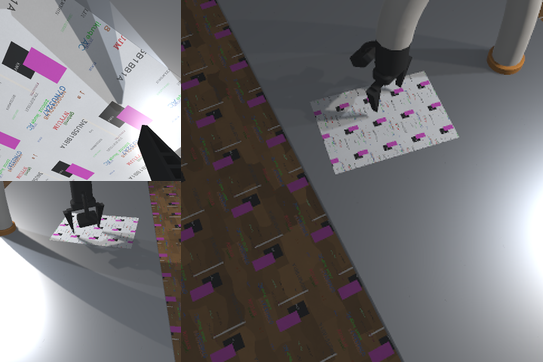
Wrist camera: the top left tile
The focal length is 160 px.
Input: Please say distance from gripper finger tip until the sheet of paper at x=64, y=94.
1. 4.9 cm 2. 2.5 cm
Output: 2
